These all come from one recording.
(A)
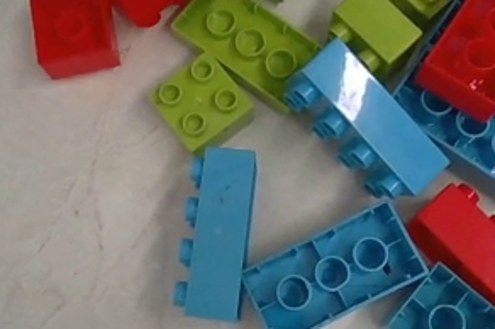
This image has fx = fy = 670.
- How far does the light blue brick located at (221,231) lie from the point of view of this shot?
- 24.5 cm
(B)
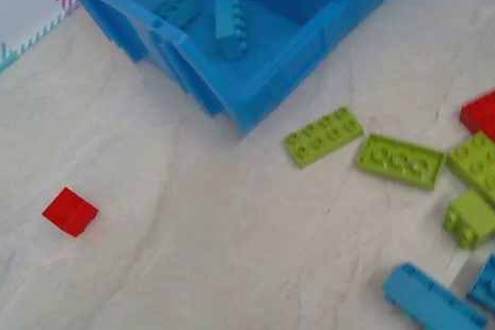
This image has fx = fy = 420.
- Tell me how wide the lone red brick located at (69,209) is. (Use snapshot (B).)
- 3.6 cm
